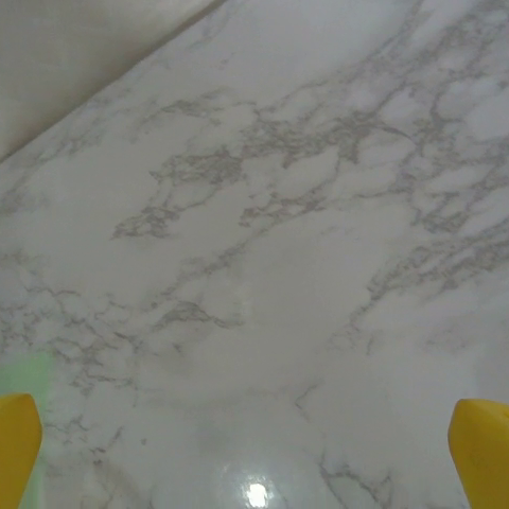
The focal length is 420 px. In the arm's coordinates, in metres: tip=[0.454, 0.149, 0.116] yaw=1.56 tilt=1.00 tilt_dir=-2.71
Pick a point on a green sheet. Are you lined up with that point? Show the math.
Green sheet: pixel (1, 380)
Spot straight below the gripper: (383, 433)
Offset right in the picture: about -0.299 m
Offset up in the picture: about 0.043 m
Picture right, in the arm's axes = (cos(yaw), sin(yaw)) = (cos(1.56), sin(1.56)) = (0.011, 1.000)
Picture up, in the arm's axes = (-sin(yaw), cos(yaw)) = (-1.000, 0.011)
Move = offset right * picture right + offset up * picture up = -0.299 * (0.011, 1.000) + 0.043 * (-1.000, 0.011) = (-0.046, -0.299) m
Target = tip + move = (0.454, 0.149) + (-0.046, -0.299) = (0.408, -0.150) m
Length of the move = sqrt((-0.046)^2 + (-0.299)^2) = 0.303 m
Lined up (within 0.02 m)? 0.303 >= 0.02, so no
